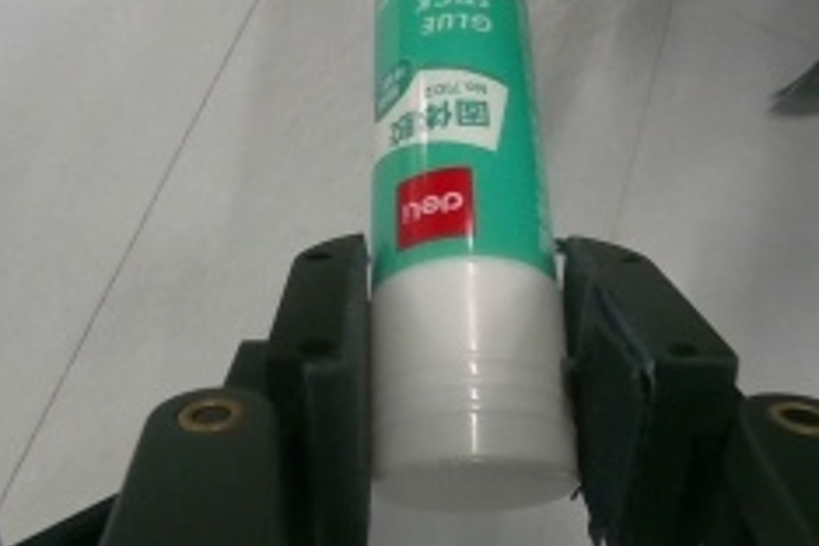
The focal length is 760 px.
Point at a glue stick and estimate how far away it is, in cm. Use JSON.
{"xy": [470, 418], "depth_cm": 7.9}
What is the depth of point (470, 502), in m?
0.092
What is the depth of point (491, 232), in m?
0.086
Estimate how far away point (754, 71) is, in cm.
18.8
